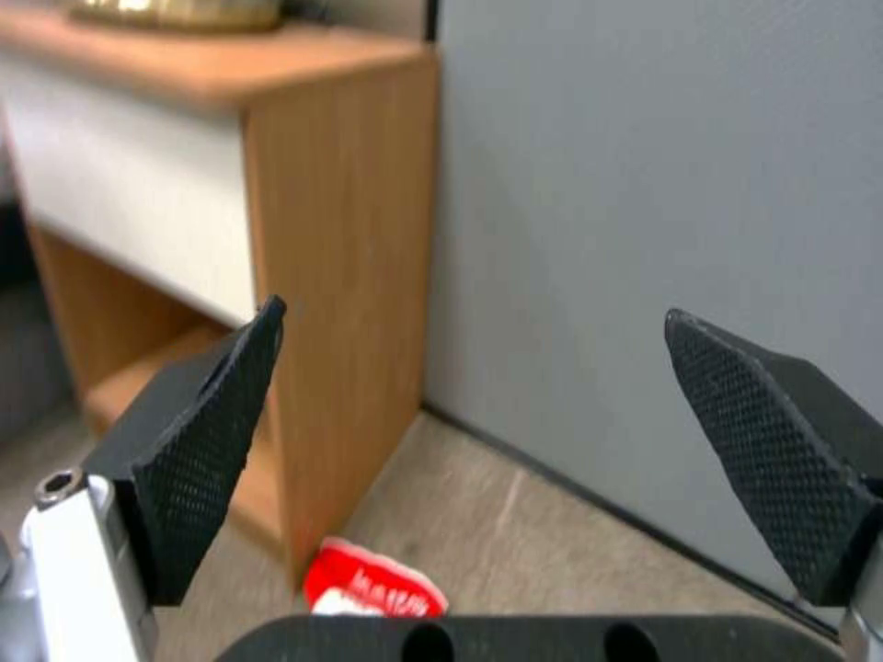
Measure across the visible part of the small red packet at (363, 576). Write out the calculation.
Physical size: about 14.5 cm
Edge pixels: (307, 575), (428, 579)
Size in the image = sqrt((428 - 307)^2 + (579 - 575)^2) = 121 px
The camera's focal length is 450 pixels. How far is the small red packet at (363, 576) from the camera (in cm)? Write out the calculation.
Depth = focal length * physical size / size in the image = 450 * 14.5 / 121 = 53.9 cm
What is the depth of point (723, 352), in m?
0.097
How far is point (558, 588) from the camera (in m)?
0.553
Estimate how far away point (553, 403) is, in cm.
62.8
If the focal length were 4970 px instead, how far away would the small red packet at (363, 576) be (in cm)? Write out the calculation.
Depth = focal length * physical size / size in the image = 4970 * 14.5 / 121 = 595.6 cm
